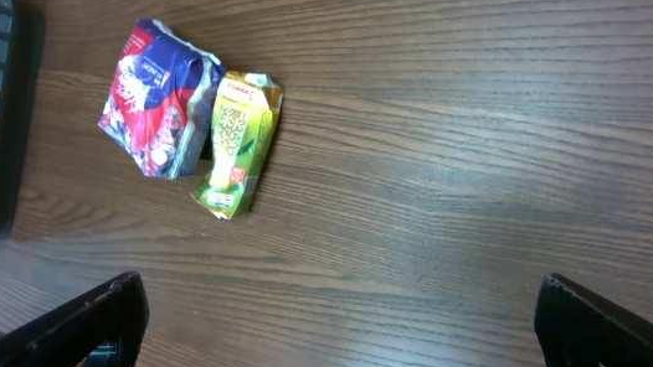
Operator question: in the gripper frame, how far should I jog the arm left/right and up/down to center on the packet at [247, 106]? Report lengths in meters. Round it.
left: 0.09 m / down: 0.05 m

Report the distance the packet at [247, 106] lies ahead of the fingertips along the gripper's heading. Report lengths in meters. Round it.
0.29 m

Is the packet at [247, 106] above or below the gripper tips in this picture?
above

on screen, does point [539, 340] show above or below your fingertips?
below

